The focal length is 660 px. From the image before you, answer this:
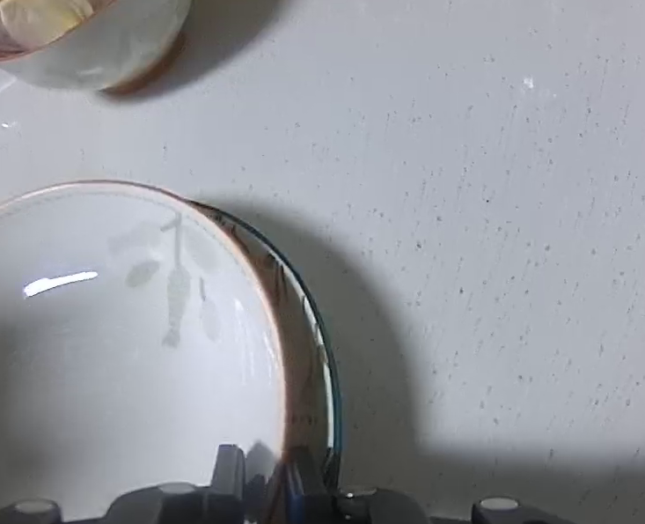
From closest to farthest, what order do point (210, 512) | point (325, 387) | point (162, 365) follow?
point (210, 512) < point (325, 387) < point (162, 365)

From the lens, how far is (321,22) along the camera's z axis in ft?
0.949

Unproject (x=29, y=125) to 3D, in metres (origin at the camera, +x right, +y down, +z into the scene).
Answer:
(-0.164, -0.080, 0.337)

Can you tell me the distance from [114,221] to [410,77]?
0.131m

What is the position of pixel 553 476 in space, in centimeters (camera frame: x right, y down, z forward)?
(6.6, 5.9, 16.8)

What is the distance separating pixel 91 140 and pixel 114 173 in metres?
0.034

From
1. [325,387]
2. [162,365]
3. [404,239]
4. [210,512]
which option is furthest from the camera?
[404,239]

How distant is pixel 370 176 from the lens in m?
0.238

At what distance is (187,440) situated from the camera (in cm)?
18.5

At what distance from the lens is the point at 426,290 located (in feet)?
0.687

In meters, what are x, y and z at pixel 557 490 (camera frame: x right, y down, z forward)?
(0.067, 0.062, 0.166)

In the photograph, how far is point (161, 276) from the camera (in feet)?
0.651

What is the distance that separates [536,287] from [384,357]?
5.3cm

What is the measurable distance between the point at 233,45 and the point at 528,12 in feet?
0.456

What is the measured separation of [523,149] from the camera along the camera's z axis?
0.222 m

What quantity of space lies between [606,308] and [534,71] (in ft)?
0.330

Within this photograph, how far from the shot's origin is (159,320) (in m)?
0.200

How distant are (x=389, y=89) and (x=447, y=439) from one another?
0.141m

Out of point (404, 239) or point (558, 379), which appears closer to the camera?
point (558, 379)

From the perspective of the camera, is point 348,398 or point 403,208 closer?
point 348,398

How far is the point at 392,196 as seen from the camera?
0.756 feet

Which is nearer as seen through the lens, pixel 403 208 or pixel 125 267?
pixel 125 267

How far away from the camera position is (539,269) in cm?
19.9
